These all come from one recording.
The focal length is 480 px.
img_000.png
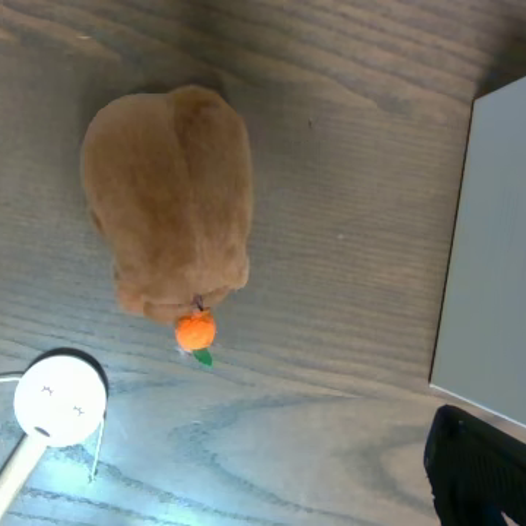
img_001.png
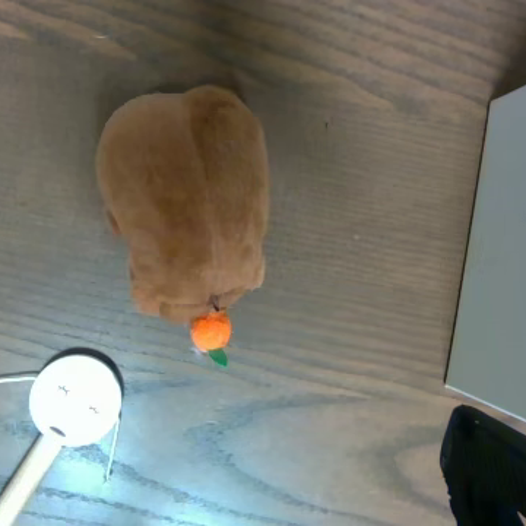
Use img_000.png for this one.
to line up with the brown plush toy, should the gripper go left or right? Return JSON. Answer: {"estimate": "left"}
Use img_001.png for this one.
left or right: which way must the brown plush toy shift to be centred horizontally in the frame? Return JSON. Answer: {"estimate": "right"}
